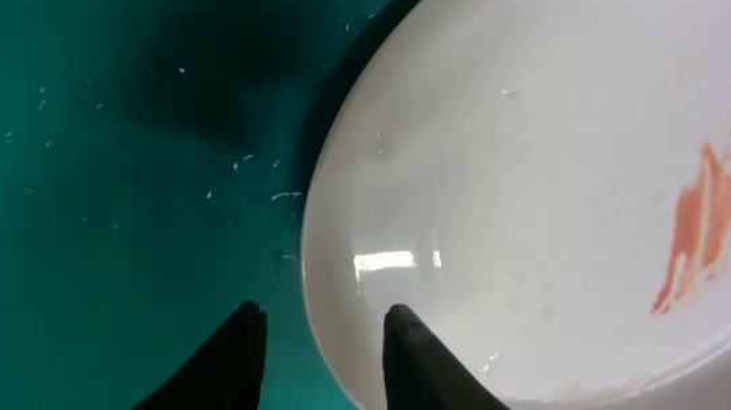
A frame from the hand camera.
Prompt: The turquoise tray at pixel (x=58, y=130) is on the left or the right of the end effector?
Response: left

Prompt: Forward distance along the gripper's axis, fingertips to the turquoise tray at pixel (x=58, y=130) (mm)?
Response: 43 mm

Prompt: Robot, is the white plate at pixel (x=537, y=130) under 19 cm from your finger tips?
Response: yes

